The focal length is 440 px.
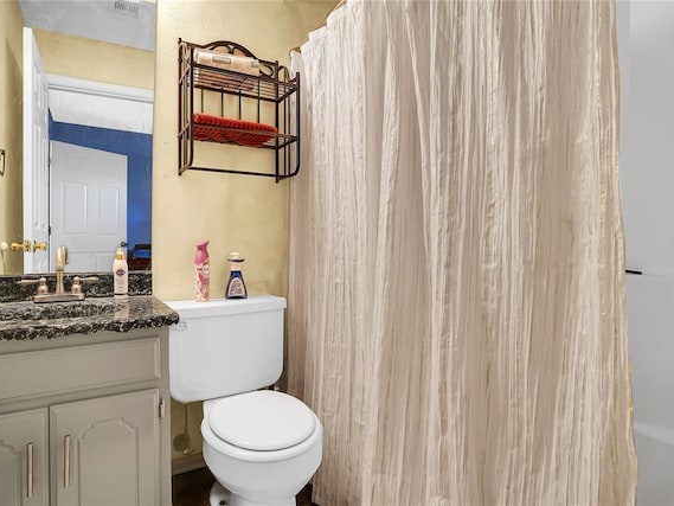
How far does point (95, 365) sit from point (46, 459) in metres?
0.26

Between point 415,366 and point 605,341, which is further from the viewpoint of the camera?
point 415,366

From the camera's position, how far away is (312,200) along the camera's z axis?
1.88 meters

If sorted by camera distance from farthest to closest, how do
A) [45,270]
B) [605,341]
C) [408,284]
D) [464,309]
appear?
[45,270] → [408,284] → [464,309] → [605,341]

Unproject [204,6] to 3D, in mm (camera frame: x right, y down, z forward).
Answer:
(-581, -1079, 1904)

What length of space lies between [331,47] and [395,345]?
3.80 ft

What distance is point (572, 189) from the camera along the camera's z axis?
95 cm

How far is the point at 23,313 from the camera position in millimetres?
1373

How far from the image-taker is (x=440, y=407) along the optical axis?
1.17 m

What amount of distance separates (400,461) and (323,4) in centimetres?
212

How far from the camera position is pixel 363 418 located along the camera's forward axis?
1.54 meters

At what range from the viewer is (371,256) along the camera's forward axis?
1.45 meters

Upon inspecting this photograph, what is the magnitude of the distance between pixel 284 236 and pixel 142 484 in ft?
3.87

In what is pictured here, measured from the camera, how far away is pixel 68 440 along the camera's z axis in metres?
1.19

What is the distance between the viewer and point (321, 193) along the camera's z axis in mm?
1799

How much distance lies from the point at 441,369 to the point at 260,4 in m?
1.83

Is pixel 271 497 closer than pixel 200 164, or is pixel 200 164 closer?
pixel 271 497

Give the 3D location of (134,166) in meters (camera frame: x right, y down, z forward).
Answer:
(-0.83, -0.36, 1.79)

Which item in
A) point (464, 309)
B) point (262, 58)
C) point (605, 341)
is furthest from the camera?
point (262, 58)

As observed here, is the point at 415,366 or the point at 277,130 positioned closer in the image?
the point at 415,366

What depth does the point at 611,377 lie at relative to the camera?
0.88 meters

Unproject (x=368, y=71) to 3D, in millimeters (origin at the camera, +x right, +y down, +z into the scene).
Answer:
(106, -603, 1450)

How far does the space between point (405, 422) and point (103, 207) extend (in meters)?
1.41
